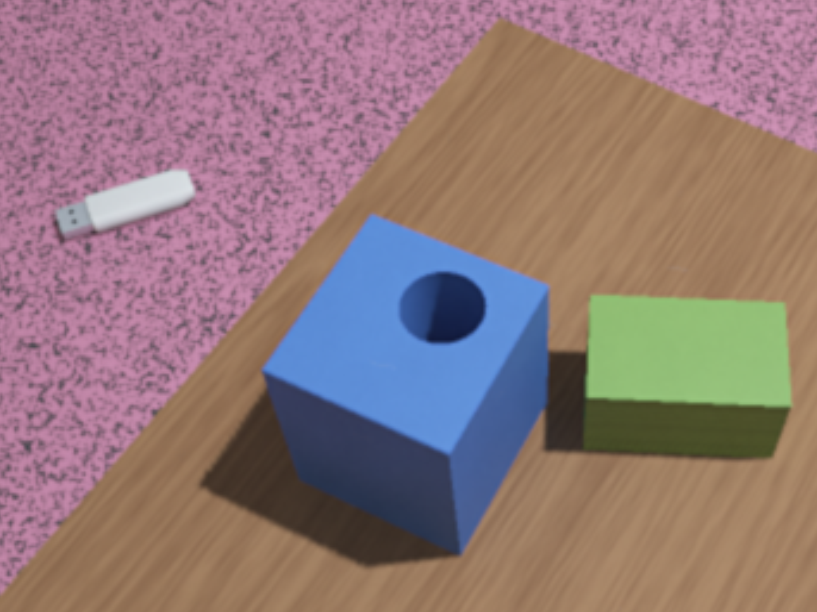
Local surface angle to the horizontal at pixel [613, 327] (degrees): 0 deg
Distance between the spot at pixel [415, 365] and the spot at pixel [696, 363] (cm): 9.7 centimetres
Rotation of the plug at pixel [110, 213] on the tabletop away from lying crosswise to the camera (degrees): 20 deg
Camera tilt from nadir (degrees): 34 deg
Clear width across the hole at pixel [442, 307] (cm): 2.6 centimetres
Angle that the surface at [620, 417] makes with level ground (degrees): 90 deg
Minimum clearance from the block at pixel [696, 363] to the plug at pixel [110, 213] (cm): 16.5 centimetres
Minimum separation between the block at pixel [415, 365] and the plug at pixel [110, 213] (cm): 10.2 centimetres
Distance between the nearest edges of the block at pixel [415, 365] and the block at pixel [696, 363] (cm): 1.3 centimetres
